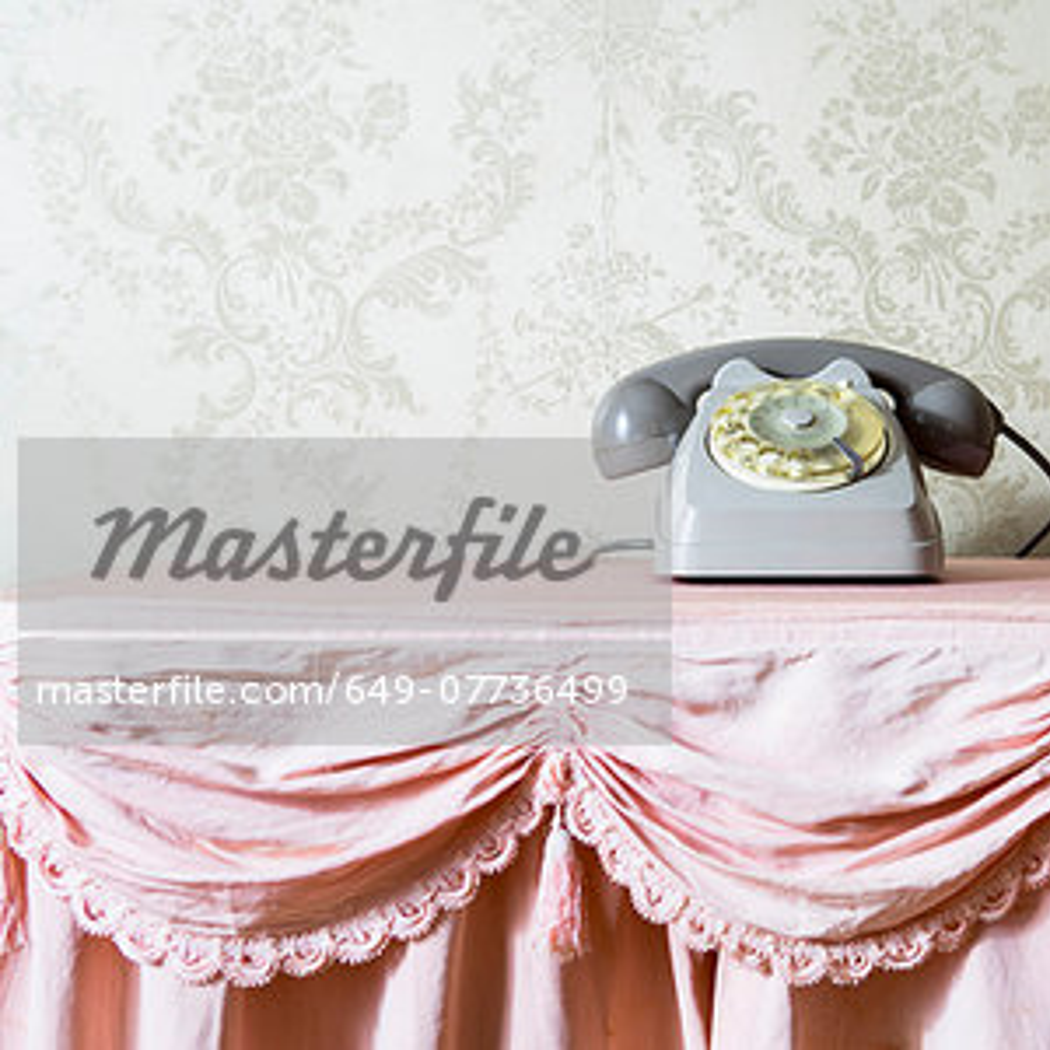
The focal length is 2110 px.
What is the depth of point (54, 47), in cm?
134.8
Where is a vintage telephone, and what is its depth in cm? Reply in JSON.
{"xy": [799, 456], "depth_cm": 112.3}
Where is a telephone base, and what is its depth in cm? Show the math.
Location: (803, 561)
Edge pixels: (659, 561), (943, 561)
Size in pixels = 943 - 659 = 284 px
Actual size ≈ 14.7 cm
Depth = focal length * actual size / size in pixels = 2110 * 14.7 / 284 = 109.2 cm
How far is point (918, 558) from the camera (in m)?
1.098
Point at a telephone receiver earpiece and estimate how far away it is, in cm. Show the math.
Location: (687, 379)
Edge pixels: (596, 407), (992, 404)
Size in pixels = sqrt((992 - 596)^2 + (407 - 404)^2) = 396 px
Actual size ≈ 22.3 cm
Depth = focal length * actual size / size in pixels = 2110 * 22.3 / 396 = 118.8 cm
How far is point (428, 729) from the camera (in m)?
0.974
